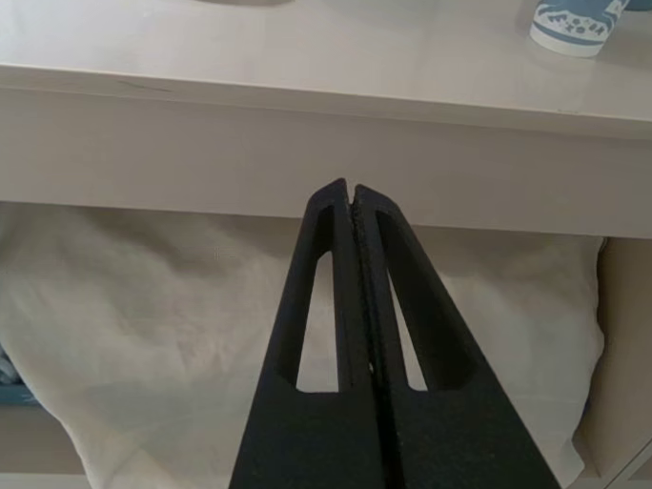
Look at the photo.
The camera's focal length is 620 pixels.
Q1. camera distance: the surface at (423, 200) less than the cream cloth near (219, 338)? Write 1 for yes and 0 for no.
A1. 1

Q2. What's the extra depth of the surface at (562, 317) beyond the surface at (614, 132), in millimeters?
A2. 322

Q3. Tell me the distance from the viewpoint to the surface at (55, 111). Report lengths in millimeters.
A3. 355

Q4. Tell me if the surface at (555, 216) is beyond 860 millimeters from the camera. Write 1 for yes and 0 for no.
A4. 0

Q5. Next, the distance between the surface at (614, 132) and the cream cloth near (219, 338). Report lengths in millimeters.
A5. 429

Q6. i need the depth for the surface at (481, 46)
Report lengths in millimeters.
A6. 441

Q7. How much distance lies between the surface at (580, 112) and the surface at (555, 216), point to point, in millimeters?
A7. 88

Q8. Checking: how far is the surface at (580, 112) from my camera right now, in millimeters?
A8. 389

